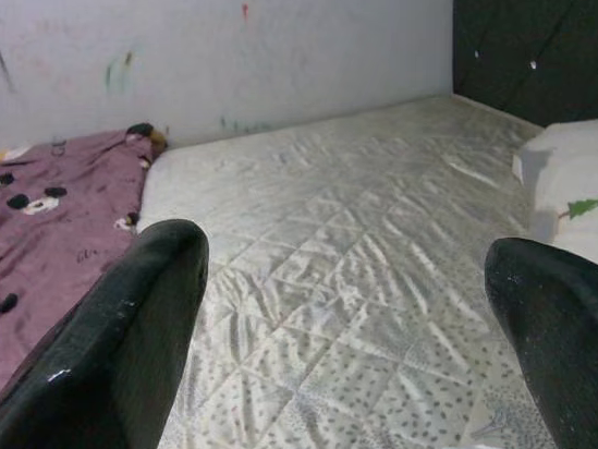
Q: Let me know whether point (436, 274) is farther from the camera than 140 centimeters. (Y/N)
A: N
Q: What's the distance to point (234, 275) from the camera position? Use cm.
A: 78.8 centimeters
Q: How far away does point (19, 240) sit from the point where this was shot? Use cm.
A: 97.1 centimeters
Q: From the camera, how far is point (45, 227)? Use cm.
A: 101.0 centimeters
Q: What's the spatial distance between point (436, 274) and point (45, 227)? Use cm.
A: 84.7 centimeters
